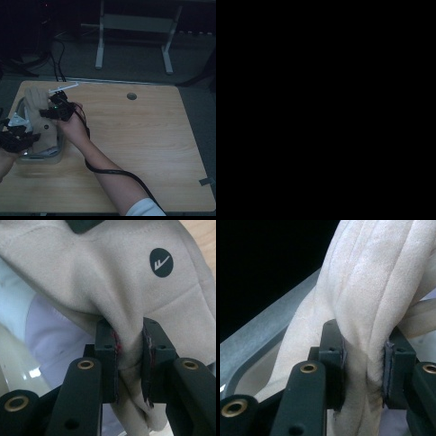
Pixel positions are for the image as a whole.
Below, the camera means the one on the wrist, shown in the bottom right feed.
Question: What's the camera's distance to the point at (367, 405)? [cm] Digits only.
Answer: 8.8

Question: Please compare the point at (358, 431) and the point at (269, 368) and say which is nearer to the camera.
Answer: point at (358, 431)

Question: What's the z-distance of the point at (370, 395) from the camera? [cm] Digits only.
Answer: 8.9

